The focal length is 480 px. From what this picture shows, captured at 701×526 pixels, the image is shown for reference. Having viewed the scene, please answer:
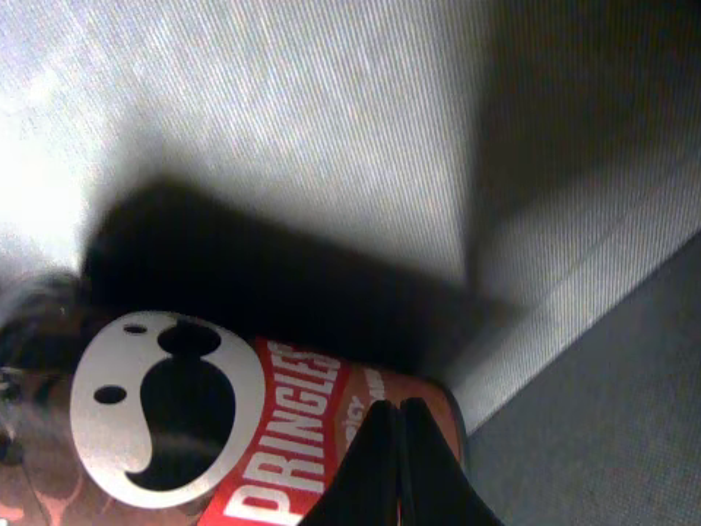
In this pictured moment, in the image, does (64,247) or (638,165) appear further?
(64,247)

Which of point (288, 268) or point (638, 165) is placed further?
point (288, 268)

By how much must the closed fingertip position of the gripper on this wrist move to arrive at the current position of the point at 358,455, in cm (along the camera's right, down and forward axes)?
(-0.7, -0.4, -2.0)

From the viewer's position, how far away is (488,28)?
0.089m

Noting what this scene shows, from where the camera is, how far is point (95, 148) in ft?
0.360

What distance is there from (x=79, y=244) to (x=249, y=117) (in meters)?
0.058

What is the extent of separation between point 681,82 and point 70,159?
13.4 centimetres

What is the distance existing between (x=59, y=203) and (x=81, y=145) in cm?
1.8

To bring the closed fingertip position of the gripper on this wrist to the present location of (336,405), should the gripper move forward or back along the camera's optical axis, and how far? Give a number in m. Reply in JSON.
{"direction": "forward", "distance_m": 0.021}

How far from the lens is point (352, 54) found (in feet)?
0.309

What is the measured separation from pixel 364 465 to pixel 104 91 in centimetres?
9.0

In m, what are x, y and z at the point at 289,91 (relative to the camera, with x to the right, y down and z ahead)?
(-0.012, -0.036, 0.099)

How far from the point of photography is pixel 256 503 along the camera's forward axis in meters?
0.098

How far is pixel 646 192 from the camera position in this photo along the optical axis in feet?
0.351

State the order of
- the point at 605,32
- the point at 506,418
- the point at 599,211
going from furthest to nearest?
the point at 506,418, the point at 599,211, the point at 605,32

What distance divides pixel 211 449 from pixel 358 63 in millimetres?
84

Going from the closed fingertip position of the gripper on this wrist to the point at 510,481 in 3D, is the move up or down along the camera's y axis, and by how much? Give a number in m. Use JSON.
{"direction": "down", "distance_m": 0.030}

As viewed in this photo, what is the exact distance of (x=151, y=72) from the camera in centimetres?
9.9

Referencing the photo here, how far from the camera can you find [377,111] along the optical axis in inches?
3.96

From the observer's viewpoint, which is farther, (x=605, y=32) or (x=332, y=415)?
(x=332, y=415)

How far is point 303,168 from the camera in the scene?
0.109 metres

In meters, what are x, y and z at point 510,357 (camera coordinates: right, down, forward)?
(0.049, 0.029, 0.141)

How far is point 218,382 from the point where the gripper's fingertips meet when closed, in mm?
41

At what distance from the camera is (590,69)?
0.092 metres

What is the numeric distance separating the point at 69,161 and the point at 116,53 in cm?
2.9

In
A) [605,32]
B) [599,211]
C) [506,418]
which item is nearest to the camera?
[605,32]

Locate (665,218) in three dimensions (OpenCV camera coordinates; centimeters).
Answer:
(7.8, -1.1, 11.0)
